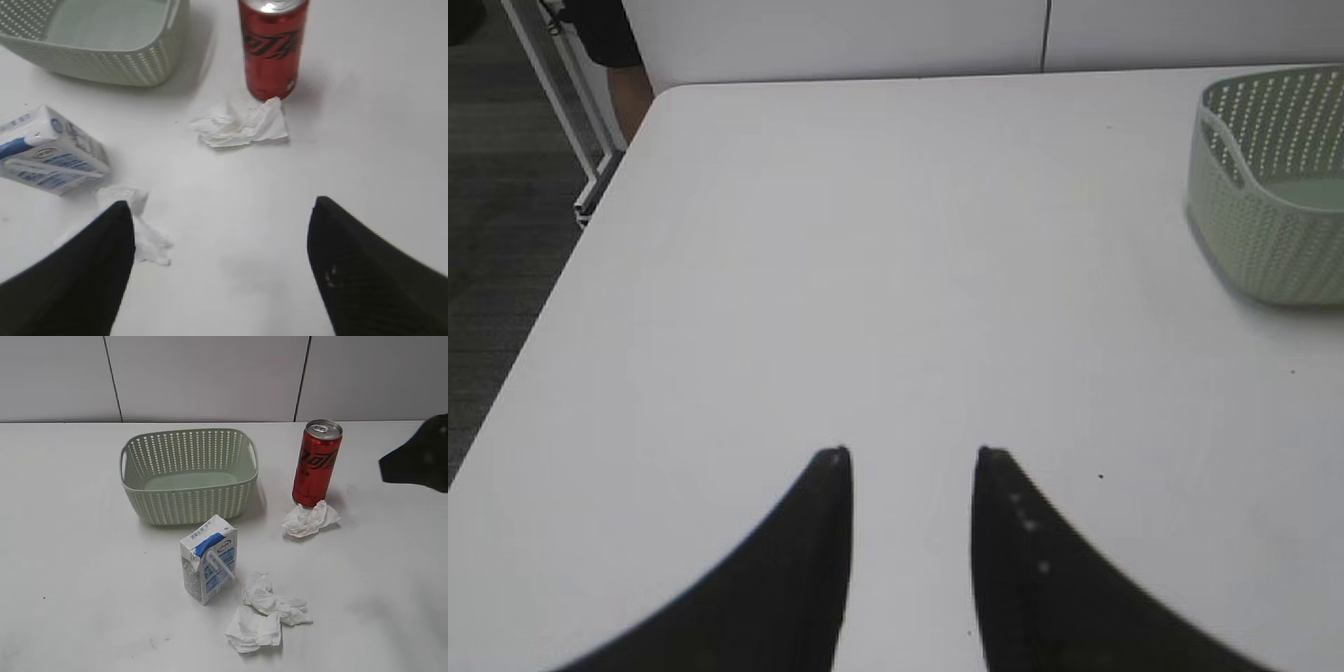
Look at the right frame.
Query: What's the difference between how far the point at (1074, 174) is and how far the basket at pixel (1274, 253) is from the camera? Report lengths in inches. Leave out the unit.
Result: 5.8
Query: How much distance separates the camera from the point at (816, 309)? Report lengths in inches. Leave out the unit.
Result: 18.6
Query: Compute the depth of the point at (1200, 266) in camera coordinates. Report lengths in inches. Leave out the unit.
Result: 18.5
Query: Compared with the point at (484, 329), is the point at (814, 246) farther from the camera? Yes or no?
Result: No.
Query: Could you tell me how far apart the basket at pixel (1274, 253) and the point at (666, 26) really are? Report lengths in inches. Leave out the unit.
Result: 21.8
